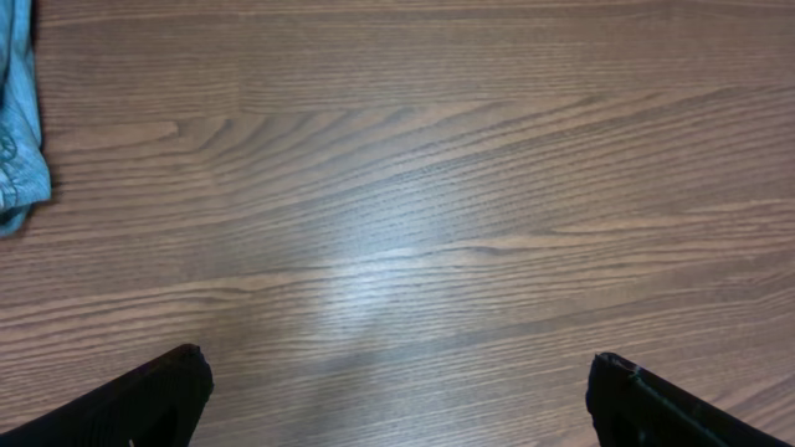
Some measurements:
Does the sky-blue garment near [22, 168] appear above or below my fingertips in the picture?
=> Above
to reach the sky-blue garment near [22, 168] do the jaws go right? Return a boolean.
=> False
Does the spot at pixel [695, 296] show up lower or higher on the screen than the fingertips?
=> Higher
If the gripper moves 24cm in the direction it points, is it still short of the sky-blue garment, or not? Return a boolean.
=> False
